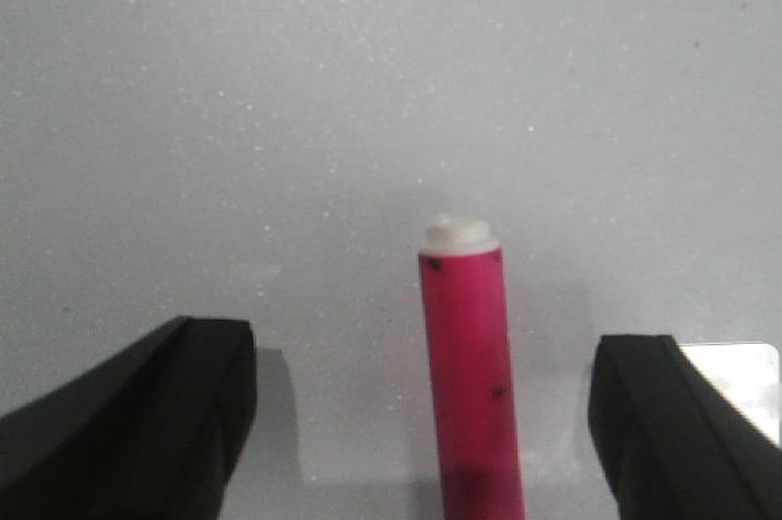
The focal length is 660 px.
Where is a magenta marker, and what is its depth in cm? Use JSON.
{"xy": [462, 257], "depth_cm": 12.2}
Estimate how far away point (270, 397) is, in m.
0.137
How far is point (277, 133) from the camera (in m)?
0.134
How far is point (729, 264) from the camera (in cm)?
13.8
